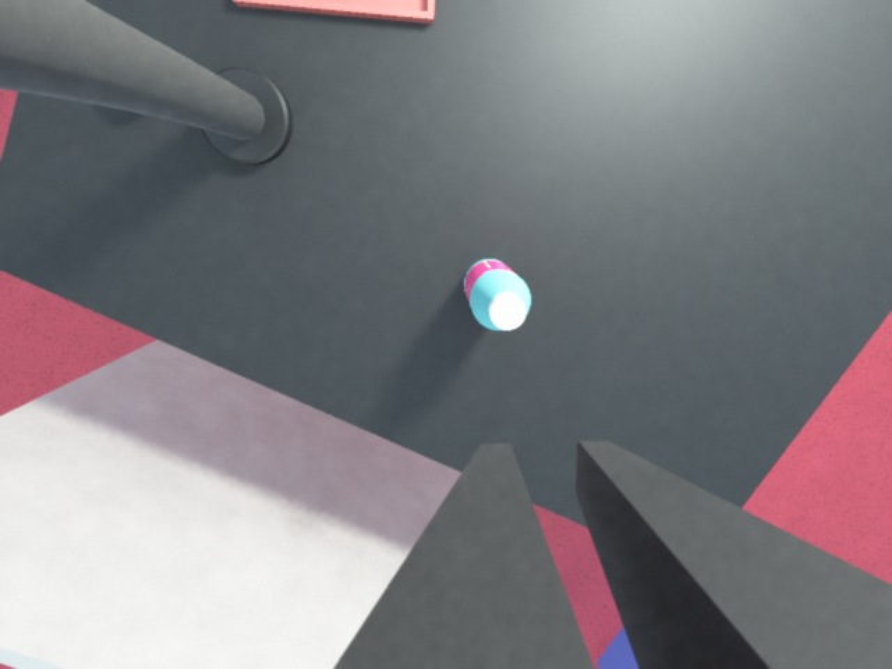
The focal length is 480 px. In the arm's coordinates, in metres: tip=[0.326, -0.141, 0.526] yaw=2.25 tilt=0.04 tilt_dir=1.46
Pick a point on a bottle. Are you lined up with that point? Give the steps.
Bottle: pixel (496, 294)
Going straight down, the gripper lands at: (458, 262)
Gap right in the image: about 0.027 m
Gap up in the image: about -0.013 m
Image right, in the arm's axes = (cos(yaw), sin(yaw)) = (cos(2.25), sin(2.25)) = (-0.628, 0.778)
Image up, in the arm's axes = (-sin(yaw), cos(yaw)) = (-0.778, -0.628)
Move = gap right * image right + gap up * image up = 0.027 * (-0.628, 0.778) + (-0.013) * (-0.778, -0.628) = (-0.007, 0.029) m
Target = tip + move = (0.326, -0.141) + (-0.007, 0.029) = (0.319, -0.112) m
Distance to move = sqrt((-0.007)^2 + 0.029^2) = 0.030 m
Lined up (within 0.02 m)? 0.030 >= 0.02, so no
